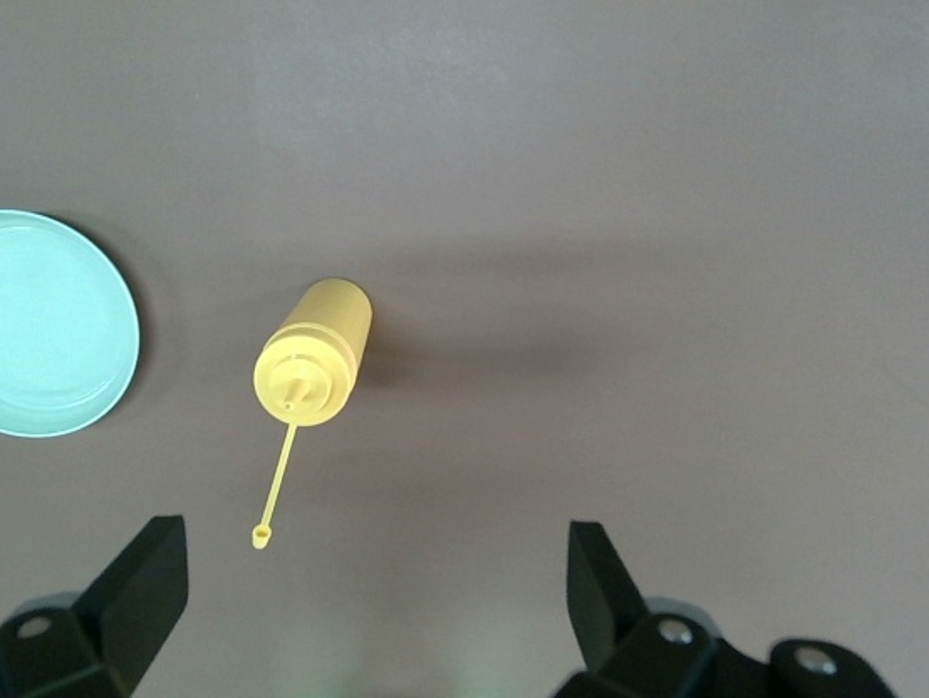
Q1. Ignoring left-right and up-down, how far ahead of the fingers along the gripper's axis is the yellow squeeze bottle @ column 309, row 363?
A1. 23.5 cm

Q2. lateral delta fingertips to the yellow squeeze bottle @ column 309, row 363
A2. left by 5.9 cm

